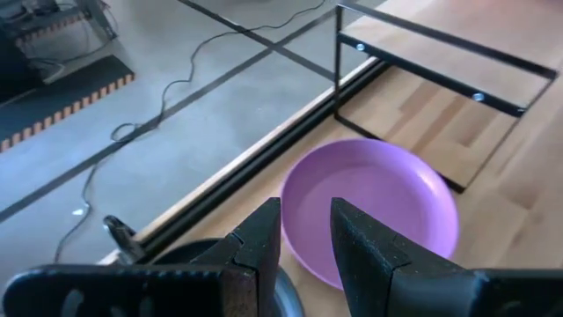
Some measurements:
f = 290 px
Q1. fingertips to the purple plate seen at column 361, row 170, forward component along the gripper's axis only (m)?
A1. Still 0.258 m.

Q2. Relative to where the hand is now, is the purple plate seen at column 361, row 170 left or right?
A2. Hmm, right.

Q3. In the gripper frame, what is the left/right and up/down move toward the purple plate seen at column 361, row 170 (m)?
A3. The gripper should go 0.093 m to the right and 0.087 m down.

